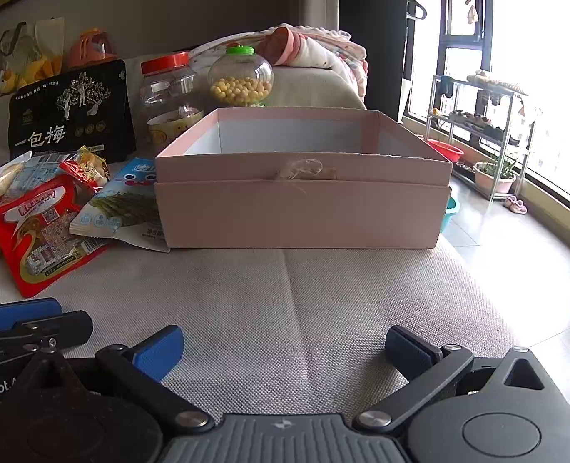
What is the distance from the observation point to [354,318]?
162mm

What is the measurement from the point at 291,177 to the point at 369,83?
3.143ft

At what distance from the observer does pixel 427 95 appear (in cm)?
283.8

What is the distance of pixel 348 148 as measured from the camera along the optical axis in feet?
1.22

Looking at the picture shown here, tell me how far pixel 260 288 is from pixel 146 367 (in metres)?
0.10

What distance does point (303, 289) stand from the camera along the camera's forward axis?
0.18 m

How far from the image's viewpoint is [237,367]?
13.5 centimetres

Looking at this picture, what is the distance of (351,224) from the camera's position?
0.21m

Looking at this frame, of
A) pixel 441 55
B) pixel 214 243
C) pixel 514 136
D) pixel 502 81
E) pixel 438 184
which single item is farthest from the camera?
pixel 441 55

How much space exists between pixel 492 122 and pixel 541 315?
1560 mm

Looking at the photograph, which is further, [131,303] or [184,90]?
[184,90]

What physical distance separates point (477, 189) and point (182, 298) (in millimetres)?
2279

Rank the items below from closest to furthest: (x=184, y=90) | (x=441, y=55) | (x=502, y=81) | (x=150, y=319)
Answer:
(x=150, y=319), (x=184, y=90), (x=502, y=81), (x=441, y=55)

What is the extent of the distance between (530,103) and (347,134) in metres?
2.04

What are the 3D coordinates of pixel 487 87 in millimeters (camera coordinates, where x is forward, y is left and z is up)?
(1662, -1405, 1039)

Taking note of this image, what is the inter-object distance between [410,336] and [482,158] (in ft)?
8.61

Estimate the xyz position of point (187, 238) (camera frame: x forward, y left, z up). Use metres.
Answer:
(0.215, 0.069, -0.004)

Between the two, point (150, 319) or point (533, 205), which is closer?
point (150, 319)

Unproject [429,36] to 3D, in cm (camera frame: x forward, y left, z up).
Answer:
(260.5, -154.9, 213.5)

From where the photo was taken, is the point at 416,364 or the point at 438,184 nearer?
the point at 416,364

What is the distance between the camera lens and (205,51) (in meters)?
0.47

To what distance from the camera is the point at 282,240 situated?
0.22 meters

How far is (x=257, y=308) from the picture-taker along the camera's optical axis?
169 millimetres
